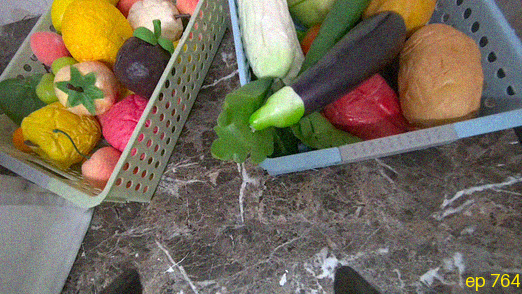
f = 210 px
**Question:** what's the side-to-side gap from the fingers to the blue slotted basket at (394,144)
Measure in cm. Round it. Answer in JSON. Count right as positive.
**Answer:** {"right_cm": 12}

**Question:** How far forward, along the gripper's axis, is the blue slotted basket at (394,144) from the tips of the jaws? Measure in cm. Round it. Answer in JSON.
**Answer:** {"result_cm": 8}

